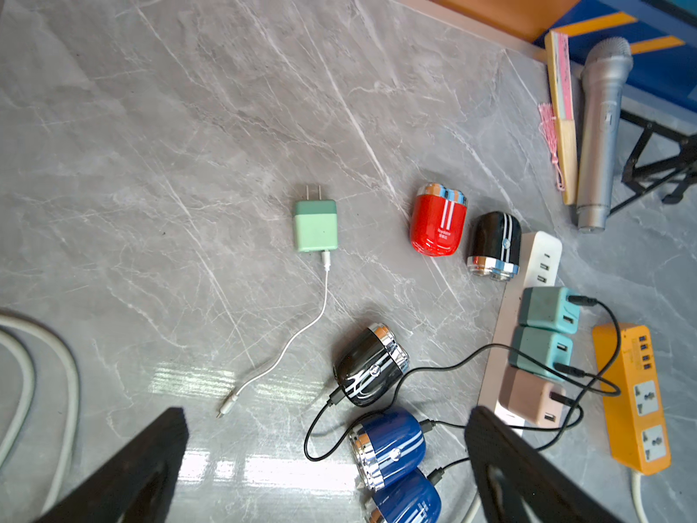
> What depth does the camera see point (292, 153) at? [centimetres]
30.2cm
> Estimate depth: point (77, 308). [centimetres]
24.0cm
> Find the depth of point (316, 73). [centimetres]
31.5cm
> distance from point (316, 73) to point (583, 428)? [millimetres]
510mm
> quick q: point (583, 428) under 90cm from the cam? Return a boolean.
true
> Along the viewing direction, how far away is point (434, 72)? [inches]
14.1in
